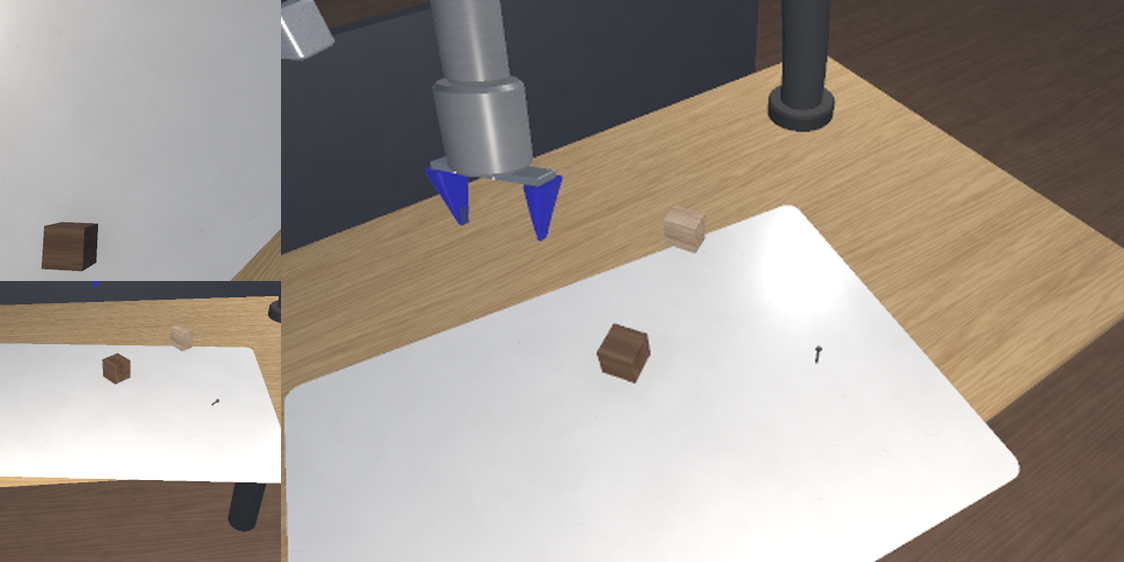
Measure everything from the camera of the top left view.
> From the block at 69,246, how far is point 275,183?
178 mm
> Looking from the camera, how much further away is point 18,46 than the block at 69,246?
73 mm
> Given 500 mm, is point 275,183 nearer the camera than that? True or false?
true
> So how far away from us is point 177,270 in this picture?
302 mm
